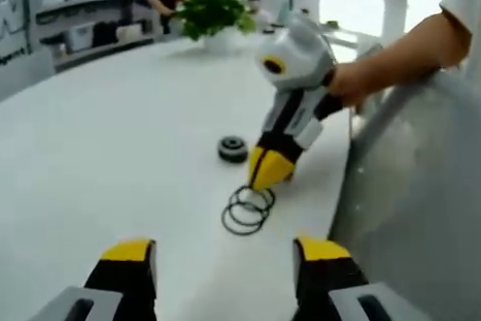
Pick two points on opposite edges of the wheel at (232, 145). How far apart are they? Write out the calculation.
Actual size ≈ 3.9 cm
Opposite edges: (232, 135), (232, 162)
Apparent size = 162 − 135 = 27 px
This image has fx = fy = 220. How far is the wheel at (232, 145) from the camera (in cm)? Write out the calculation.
Depth = focal length × actual size ÷ apparent size = 220 × 3.9 ÷ 27 = 31.8 cm
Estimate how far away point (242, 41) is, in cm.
127.1
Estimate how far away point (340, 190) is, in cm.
24.9
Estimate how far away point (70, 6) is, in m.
1.517
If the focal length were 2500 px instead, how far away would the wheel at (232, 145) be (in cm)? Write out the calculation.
Depth = focal length × actual size ÷ apparent size = 2500 × 3.9 ÷ 27 = 361.1 cm
